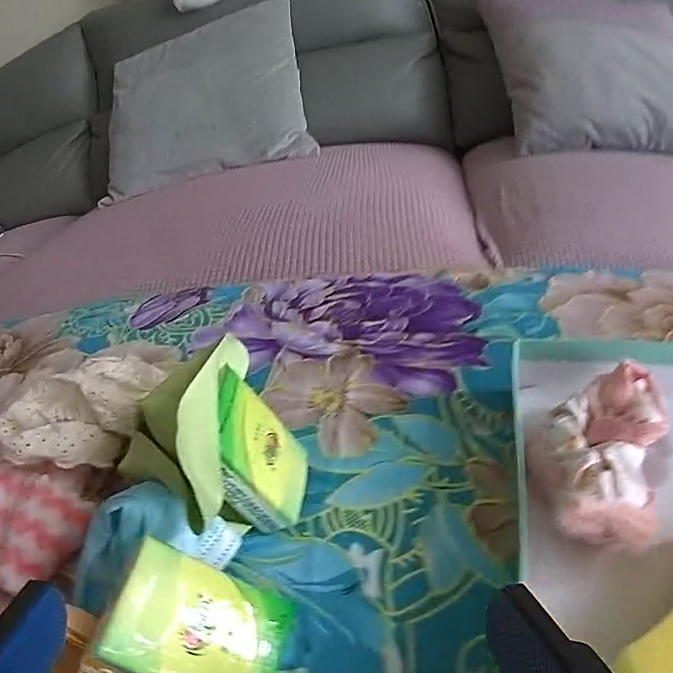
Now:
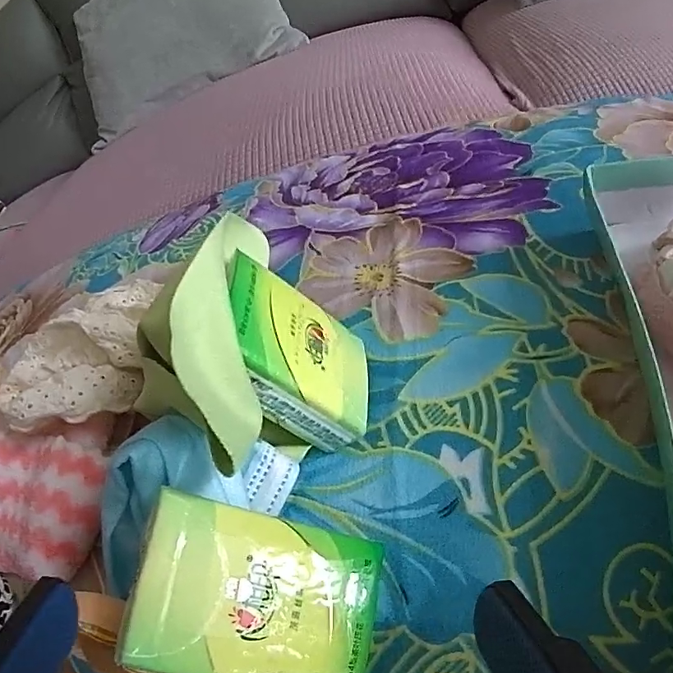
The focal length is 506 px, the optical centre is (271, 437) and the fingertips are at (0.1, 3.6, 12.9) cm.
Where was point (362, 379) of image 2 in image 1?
[301, 482]
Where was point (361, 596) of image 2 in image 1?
[275, 641]
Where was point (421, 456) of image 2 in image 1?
[335, 548]
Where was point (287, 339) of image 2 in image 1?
[250, 442]
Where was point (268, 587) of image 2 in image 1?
[211, 619]
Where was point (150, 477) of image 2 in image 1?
[132, 525]
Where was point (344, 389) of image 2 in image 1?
[286, 487]
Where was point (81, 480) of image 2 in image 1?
[59, 515]
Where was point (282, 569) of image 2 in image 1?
[222, 608]
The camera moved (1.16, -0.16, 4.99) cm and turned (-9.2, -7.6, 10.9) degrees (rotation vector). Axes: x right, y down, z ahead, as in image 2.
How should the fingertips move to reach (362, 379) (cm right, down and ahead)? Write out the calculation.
Match in image 1: (301, 482)
Lens distortion: small
Without the rotation = (301, 482) rotated by (9.2, 7.6, -10.9) degrees = (369, 388)
Disparity in y = 388 - 379 = 9 px, too small to triangulate
Depth ~ 17.9 cm
Right of the camera = (x - centre x) * depth / focal length = (362 - 271) * 17.9 / 506 = 3.2 cm
Down from the camera = (y - centre y) * depth / focal length = (379 - 437) * 17.9 / 506 = -2.1 cm
Offset = (right, down, depth) - fingertips = (3.2, -2.1, 17.9) - (0.1, 3.6, 12.9) = (3.1, -5.7, 5.0) cm
Between the fingers? no
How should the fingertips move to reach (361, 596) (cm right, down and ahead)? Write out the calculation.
Match in image 1: (275, 641)
Lens distortion: too large to triangulate
Depth ~ 12.6 cm
Right of the camera ~ 2.4 cm
Down from the camera ~ 4.2 cm
Offset = (right, down, depth) - fingertips = (2.4, 4.2, 12.6) - (0.1, 3.6, 12.9) = (2.3, 0.6, -0.3) cm
Between the fingers? maybe
